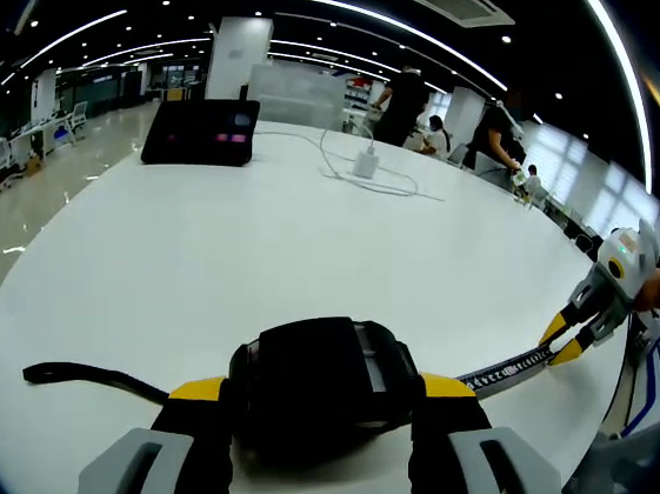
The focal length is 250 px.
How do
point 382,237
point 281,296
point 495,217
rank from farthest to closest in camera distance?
point 495,217, point 382,237, point 281,296

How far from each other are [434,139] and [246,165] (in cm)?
315.5

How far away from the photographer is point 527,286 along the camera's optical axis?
0.339m

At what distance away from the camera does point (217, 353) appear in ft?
0.484

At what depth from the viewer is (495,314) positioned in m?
0.255

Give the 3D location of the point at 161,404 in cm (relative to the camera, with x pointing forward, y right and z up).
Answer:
(10.3, -10.3, -9.3)

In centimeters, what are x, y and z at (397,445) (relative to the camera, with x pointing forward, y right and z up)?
(11.9, 4.4, -12.7)

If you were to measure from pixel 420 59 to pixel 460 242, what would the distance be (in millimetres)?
6189

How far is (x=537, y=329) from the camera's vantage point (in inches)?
9.69

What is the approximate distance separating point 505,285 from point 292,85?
3.558ft

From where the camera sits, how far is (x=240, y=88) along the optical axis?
3.383m

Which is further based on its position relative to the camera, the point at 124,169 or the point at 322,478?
the point at 124,169

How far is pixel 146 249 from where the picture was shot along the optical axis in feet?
0.677

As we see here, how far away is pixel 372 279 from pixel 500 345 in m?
0.167

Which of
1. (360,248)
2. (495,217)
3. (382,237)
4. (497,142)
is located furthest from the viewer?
(497,142)

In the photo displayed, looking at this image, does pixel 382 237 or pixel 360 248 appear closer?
pixel 360 248

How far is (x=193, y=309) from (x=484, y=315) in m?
0.302

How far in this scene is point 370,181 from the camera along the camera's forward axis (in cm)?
52.1

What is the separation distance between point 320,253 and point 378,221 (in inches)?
5.34

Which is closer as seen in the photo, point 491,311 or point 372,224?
point 491,311

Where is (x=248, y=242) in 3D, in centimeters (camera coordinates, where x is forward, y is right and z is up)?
(25.5, -8.6, 0.5)

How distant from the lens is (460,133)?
5.050m

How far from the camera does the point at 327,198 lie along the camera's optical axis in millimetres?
393
